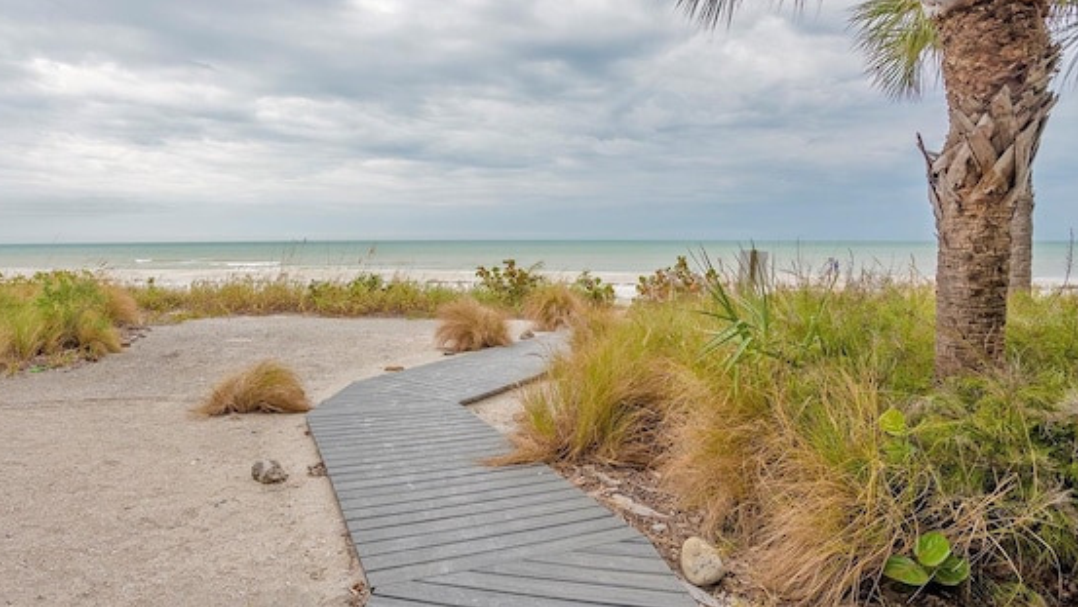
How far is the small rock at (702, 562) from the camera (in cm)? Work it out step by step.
Endpoints: (702, 538), (702, 588)
Real size ~ 19.5 cm
Size in the image = 588 - 538 = 50 px
Focal length ~ 630 px
Distance from the camera = focal length * real size / size in the image = 630 * 19.5 / 50 = 245.7 cm
